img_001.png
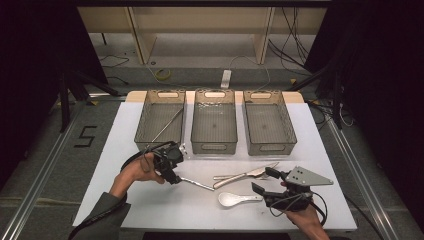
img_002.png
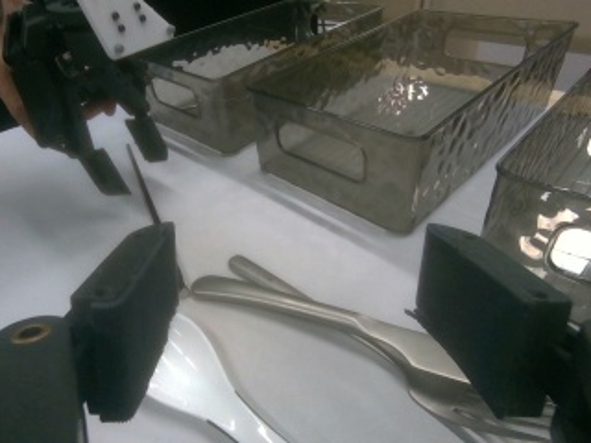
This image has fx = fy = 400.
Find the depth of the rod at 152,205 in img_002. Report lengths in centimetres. 33.0 cm from the camera.
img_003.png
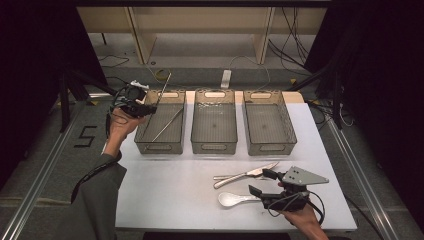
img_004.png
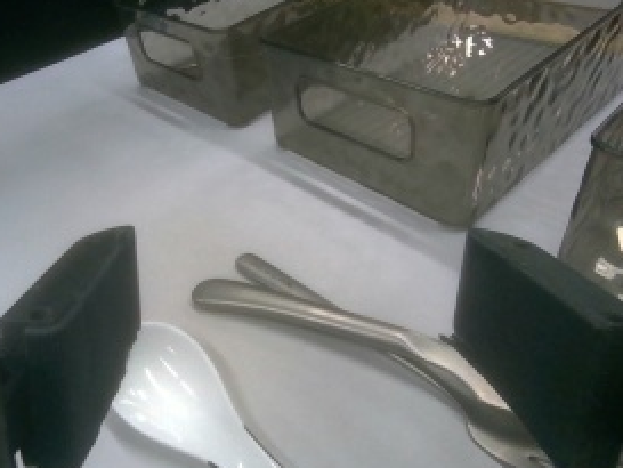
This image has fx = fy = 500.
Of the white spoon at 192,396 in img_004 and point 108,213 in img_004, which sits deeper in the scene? It's point 108,213 in img_004.
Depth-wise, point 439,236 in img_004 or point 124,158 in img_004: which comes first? Point 439,236 in img_004 sits closer.
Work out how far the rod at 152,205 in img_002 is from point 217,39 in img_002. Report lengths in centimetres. I get 26.9 cm.
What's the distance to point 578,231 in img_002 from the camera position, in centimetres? About 19.6 cm.
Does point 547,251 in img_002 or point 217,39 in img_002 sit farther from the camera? My answer is point 217,39 in img_002.
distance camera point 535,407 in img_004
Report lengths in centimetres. Close to 8.3 cm.
